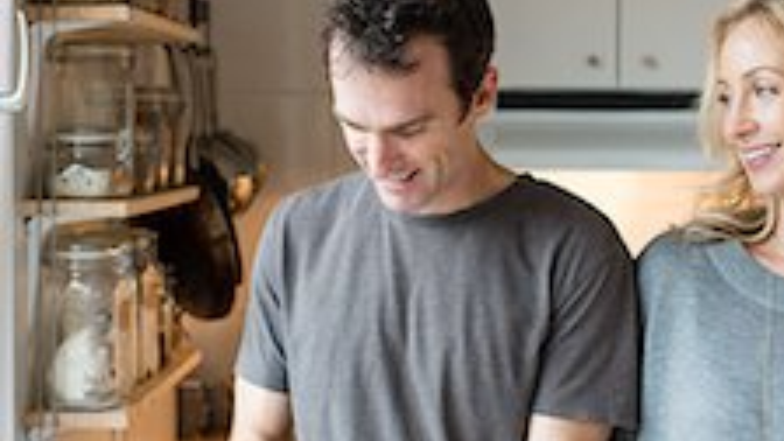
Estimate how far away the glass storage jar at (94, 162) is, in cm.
242.2
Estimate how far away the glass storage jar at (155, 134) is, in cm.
265.4
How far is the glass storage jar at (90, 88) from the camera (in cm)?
247.9
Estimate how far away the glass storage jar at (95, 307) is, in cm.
240.8
